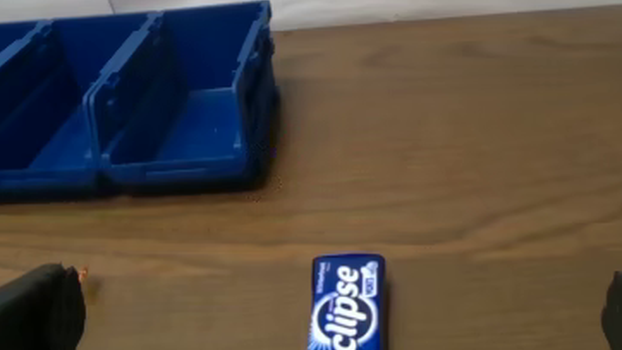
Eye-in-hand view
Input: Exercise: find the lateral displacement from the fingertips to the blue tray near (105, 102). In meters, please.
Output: Left by 0.169 meters.
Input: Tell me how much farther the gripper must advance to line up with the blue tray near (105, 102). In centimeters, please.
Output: Around 25.5 centimeters.
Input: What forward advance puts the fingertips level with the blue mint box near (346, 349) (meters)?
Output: Around 0.096 meters.
